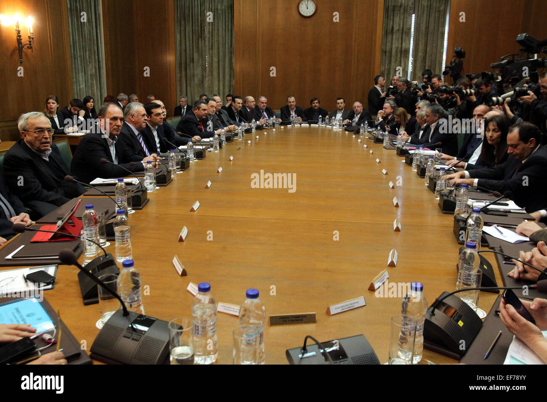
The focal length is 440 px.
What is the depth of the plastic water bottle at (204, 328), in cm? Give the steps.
Opposite edges: (204, 282), (204, 364)
Actual size ≈ 22.2 cm
Size in pixels = 364 - 282 = 82 px
Distance from the camera = focal length × actual size / size in pixels = 440 × 22.2 / 82 = 119.1 cm
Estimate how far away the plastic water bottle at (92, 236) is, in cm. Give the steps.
Opposite edges: (87, 204), (91, 260)
Actual size ≈ 24.4 cm
Size in pixels = √((91 - 87)² + (260 - 204)²) = 56 px
Distance from the camera = focal length × actual size / size in pixels = 440 × 24.4 / 56 = 191.7 cm
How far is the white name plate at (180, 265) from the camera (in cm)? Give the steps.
Opposite edges: (174, 256), (184, 276)
Actual size ≈ 8.7 cm
Size in pixels = √((184 - 174)² + (276 - 256)²) = 22 px
Distance from the camera = focal length × actual size / size in pixels = 440 × 8.7 / 22 = 174.0 cm
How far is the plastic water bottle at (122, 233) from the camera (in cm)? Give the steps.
Opposite edges: (120, 209), (124, 260)
Actual size ≈ 23.0 cm
Size in pixels = √((124 - 120)² + (260 - 209)²) = 51 px
Distance from the camera = focal length × actual size / size in pixels = 440 × 23.0 / 51 = 198.4 cm
